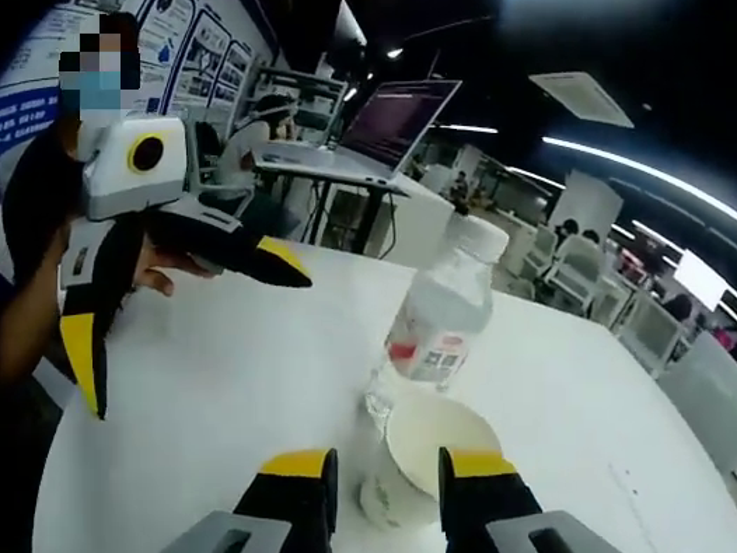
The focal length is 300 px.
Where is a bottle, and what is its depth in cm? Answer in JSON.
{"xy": [444, 312], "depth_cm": 17.9}
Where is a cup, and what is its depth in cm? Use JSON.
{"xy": [401, 487], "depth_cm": 12.6}
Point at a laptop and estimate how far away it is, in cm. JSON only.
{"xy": [398, 115], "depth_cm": 50.7}
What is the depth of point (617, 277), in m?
2.771
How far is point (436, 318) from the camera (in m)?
0.181
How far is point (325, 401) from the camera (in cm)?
24.1
